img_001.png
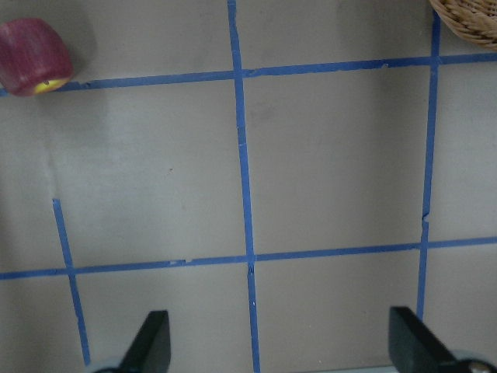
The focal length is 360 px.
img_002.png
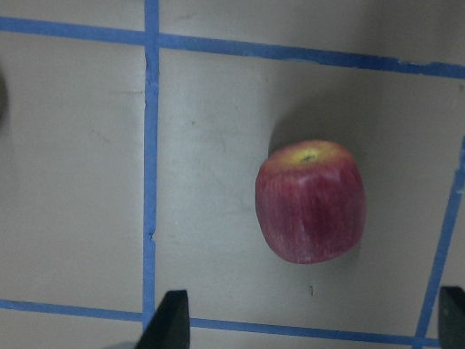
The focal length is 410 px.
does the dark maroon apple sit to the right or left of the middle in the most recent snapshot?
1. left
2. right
2. right
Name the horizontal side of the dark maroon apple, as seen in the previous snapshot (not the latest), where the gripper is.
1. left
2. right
2. right
